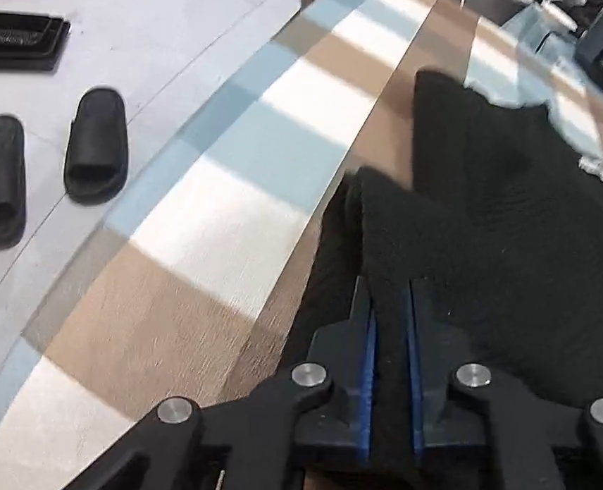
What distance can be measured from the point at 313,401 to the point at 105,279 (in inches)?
5.75

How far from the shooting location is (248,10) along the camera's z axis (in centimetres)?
142.9

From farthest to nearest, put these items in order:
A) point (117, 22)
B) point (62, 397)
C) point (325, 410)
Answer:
point (117, 22) → point (62, 397) → point (325, 410)

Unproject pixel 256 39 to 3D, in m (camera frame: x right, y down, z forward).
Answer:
(-0.173, -0.677, 1.342)

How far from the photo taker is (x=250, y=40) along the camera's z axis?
133.0 centimetres

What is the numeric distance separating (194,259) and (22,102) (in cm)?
103.2

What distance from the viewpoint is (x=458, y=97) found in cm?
32.0

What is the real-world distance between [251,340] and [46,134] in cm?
95.5

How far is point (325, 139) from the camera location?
0.29 meters

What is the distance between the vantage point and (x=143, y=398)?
0.551ft

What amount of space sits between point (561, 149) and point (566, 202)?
0.320ft

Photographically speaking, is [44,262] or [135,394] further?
[44,262]

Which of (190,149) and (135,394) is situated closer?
(135,394)

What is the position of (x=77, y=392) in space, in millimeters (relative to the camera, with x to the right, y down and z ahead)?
(-96, 64, 159)

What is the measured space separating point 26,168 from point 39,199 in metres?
0.10

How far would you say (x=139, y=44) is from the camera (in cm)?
115.7

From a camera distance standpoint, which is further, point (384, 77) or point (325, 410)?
point (384, 77)

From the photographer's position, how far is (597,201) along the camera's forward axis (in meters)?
0.32

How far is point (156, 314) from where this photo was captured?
190mm

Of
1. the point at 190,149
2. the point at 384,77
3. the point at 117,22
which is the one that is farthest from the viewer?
the point at 117,22

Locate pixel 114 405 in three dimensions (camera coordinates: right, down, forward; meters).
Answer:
(-0.080, 0.068, 0.162)

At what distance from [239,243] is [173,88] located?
102.0cm

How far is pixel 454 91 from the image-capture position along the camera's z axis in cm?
32.3
